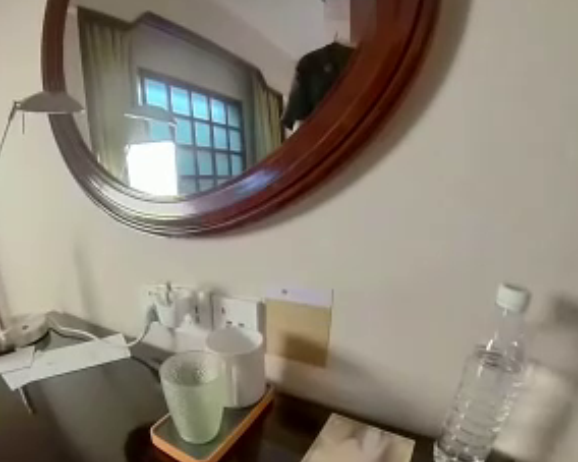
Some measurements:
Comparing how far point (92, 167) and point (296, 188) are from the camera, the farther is point (92, 167).
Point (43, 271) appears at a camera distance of 76.0 cm.
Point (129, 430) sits 32.0 cm from the camera.
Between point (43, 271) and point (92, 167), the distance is 48.9 cm.
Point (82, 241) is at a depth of 63.9 cm.
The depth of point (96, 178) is 55.3 cm.
